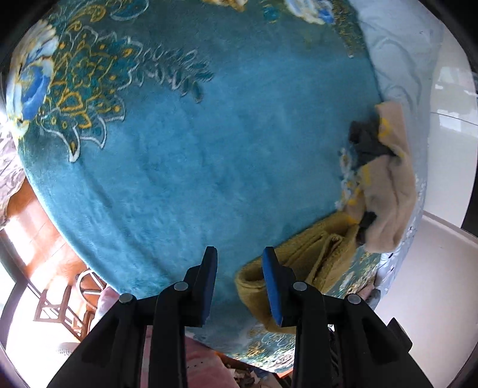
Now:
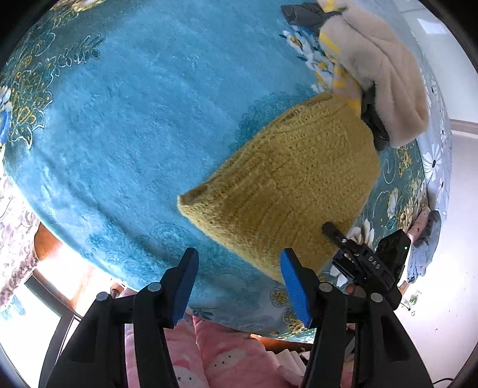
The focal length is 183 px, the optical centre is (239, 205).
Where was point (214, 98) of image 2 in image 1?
[277, 204]
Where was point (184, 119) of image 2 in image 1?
[253, 215]
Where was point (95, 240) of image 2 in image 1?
[139, 283]
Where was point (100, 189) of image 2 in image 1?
[162, 248]
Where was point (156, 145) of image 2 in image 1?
[226, 229]
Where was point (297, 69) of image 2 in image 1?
[334, 187]
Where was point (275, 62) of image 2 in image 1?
[324, 180]
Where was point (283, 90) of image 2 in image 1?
[318, 205]
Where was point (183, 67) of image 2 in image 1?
[270, 167]
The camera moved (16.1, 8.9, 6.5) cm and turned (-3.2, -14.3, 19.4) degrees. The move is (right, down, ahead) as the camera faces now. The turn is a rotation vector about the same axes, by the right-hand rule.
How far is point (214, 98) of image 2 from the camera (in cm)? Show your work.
In image 1: (277, 204)
Lens distortion: too large to triangulate
Estimated depth: about 21.1 cm
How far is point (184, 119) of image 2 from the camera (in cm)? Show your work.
In image 1: (253, 215)
Lens distortion: too large to triangulate
Estimated depth: about 20.7 cm
